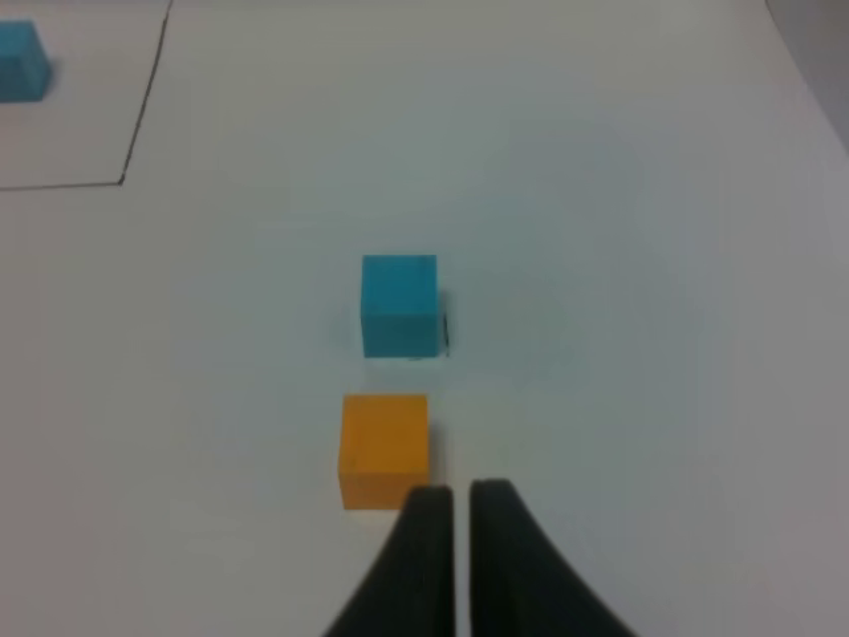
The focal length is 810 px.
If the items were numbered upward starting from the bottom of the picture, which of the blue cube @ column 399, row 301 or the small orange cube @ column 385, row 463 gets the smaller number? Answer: the small orange cube
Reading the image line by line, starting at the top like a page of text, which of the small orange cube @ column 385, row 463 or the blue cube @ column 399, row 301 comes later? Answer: the small orange cube
